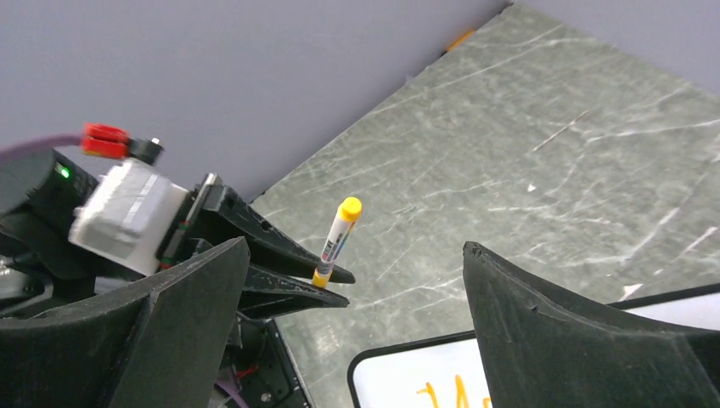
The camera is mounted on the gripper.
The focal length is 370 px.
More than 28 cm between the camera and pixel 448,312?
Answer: Yes.
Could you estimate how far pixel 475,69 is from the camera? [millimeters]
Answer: ~679 mm.
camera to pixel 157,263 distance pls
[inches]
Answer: ~8.6 in.
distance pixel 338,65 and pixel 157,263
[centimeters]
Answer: ~53.3 cm.
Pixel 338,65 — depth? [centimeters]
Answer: ~66.4 cm.
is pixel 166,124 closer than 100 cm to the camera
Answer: Yes.
